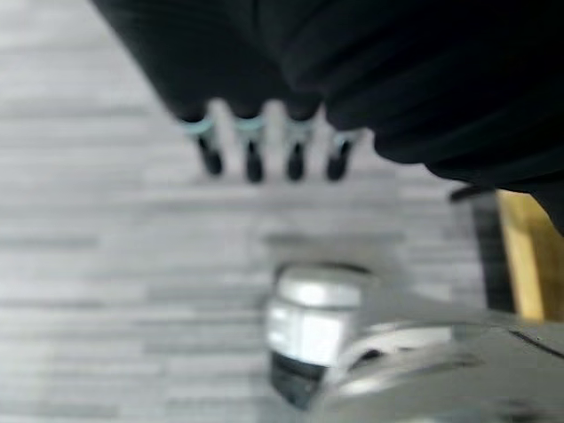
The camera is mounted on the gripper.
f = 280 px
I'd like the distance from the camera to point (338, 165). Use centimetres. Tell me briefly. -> Maybe 17.0 cm.
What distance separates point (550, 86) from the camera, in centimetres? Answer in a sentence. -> The depth is 8.8 cm.
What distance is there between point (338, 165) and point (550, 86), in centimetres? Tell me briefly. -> Somewhere around 9.7 cm.
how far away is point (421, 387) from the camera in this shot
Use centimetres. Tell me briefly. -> 10.4 cm.
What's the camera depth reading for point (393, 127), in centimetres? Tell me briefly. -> Depth: 11.2 cm.
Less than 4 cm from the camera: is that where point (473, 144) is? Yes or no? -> No.
